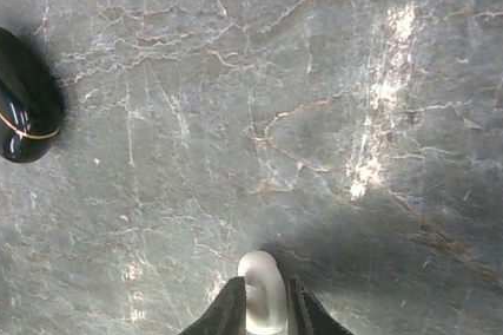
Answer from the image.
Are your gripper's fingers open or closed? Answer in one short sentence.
Your gripper's fingers are partly open.
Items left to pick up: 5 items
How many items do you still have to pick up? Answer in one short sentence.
There are 5 items left to pick up.
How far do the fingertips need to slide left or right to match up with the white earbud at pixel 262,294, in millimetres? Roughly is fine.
left: 2 mm
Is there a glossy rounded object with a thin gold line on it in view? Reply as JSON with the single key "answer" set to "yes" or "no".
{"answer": "yes"}
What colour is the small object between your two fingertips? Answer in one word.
White
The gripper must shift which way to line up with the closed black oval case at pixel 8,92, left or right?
left
